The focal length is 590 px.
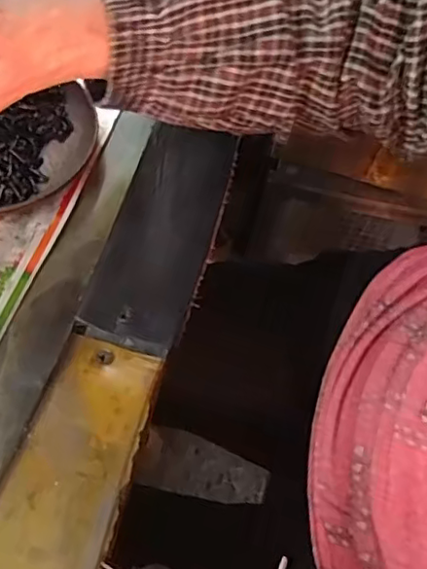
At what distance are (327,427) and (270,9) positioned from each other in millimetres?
245

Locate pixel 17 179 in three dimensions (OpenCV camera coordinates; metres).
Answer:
(-0.108, -0.058, 0.302)

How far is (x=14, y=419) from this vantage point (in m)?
0.257

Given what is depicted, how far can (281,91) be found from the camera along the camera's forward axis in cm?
29.7

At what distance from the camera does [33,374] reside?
268 mm

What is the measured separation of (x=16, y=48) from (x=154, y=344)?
0.488 ft

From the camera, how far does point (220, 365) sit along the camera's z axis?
495 millimetres

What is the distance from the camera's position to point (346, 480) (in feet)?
1.169

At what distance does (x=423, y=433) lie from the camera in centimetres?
31.3

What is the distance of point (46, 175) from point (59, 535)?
0.601ft

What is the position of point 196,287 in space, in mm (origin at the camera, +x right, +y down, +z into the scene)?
(-11, 0, 304)

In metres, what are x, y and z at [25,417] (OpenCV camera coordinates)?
(-0.085, 0.058, 0.259)

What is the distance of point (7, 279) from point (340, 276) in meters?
0.291

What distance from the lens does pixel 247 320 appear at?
1.651ft

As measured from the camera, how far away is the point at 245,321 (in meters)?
0.503

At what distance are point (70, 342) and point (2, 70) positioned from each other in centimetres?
13.1

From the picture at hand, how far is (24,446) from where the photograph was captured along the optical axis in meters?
0.254
